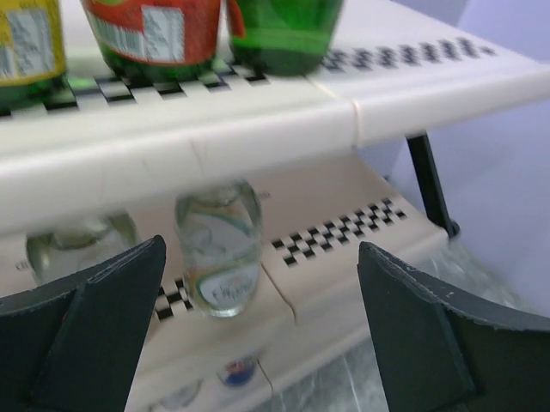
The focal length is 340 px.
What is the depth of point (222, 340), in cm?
28.0
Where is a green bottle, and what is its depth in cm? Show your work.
Pixel: (281, 38)
Endpoints: (231, 38), (331, 38)
Apparent span = 331 - 231 = 100 px
Physical span: about 5.7 cm
Depth = focal length * physical span / apparent span = 340 * 5.7 / 100 = 19.4 cm
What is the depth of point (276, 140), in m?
0.156
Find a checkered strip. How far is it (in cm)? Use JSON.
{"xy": [318, 240], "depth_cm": 38.0}
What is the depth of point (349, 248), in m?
0.377
